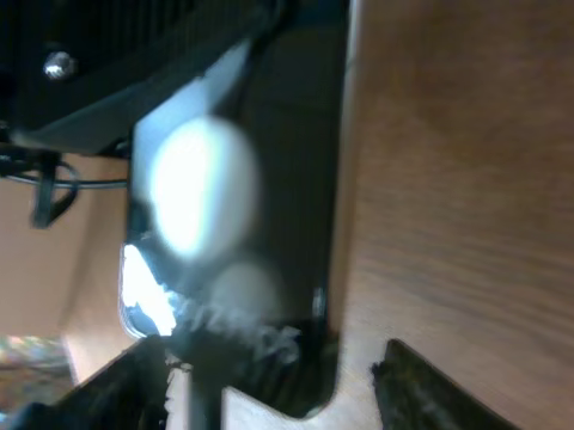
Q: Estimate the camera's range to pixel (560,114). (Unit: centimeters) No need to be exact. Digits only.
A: 16
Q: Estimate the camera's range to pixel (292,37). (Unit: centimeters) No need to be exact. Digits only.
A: 8
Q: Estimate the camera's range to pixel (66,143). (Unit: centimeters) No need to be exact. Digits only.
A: 11
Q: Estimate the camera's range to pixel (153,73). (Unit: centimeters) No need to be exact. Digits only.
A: 9
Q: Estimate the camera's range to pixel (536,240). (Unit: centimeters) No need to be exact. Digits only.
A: 16
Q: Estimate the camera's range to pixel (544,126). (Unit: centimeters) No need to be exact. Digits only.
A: 17
